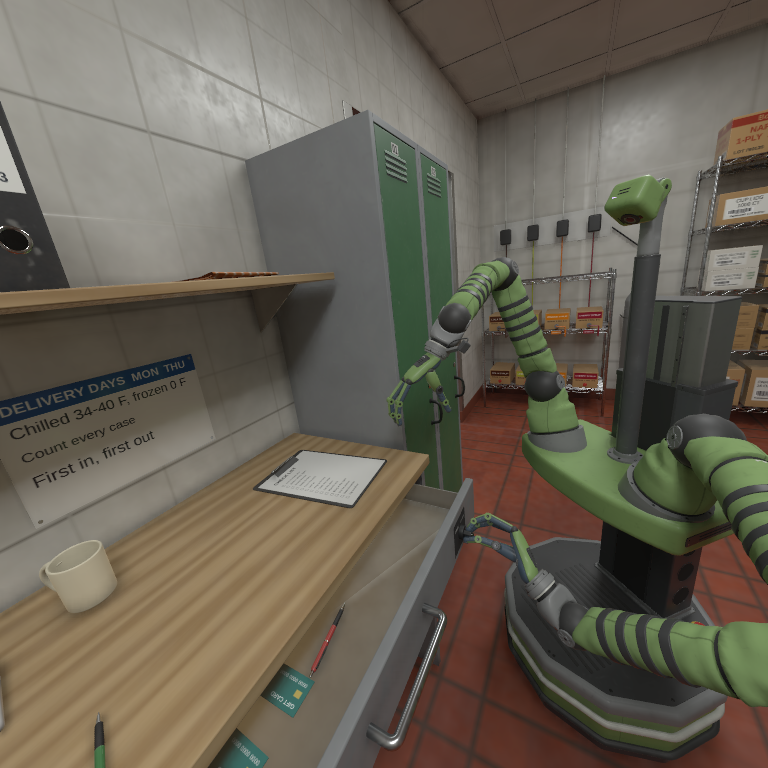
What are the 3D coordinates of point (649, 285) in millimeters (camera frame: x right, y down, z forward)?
(656, -243, 828)

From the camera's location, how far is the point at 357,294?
988 millimetres

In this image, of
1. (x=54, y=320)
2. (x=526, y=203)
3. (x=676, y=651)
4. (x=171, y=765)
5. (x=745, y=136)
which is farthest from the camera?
(x=526, y=203)

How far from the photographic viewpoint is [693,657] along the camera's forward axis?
0.47 m

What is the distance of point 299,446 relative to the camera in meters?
1.16

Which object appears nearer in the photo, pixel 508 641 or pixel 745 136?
pixel 508 641

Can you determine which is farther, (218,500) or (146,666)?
(218,500)

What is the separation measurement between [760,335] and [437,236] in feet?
9.05

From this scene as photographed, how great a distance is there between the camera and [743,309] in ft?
7.87

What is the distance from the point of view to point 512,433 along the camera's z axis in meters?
2.94

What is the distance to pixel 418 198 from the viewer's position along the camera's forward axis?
108.9 centimetres

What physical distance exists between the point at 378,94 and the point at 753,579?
2.81 m

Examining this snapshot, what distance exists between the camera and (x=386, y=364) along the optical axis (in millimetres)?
1016

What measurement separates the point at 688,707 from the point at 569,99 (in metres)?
3.87

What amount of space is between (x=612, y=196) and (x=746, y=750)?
5.214 feet

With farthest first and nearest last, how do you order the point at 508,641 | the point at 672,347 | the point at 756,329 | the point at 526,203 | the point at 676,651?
the point at 526,203, the point at 756,329, the point at 508,641, the point at 672,347, the point at 676,651

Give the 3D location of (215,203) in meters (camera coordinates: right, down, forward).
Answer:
(-0.482, -0.516, 0.958)

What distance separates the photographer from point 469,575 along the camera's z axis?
1620mm

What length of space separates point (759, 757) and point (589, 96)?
3.94 m

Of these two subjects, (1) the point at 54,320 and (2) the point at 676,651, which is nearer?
(2) the point at 676,651

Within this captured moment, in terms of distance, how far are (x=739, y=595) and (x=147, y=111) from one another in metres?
2.61

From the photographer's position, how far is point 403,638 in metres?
0.56

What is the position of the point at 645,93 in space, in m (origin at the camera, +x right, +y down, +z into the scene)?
(2.039, -2.265, 2.613)
